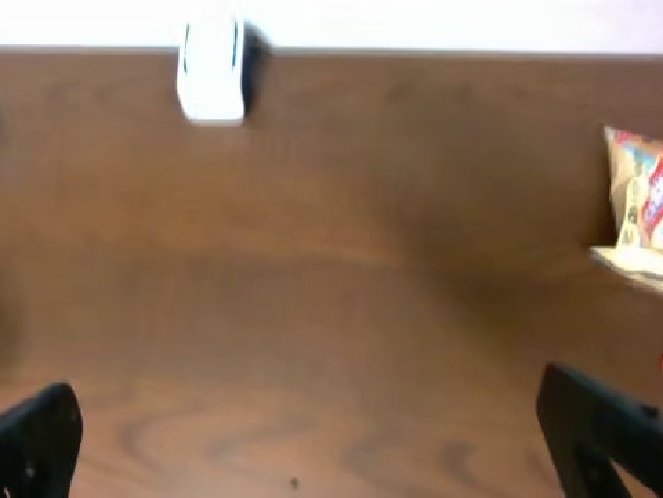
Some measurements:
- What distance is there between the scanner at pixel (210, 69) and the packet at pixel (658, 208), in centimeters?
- ~53.6 cm
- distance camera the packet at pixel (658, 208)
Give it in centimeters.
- 48.4 cm or so.
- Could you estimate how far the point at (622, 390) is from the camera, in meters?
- It's 0.460 m away.
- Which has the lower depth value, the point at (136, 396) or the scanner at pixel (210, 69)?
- It's the point at (136, 396).
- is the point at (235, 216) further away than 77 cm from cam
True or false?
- false
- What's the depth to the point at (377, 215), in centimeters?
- Estimated at 55.1 cm.
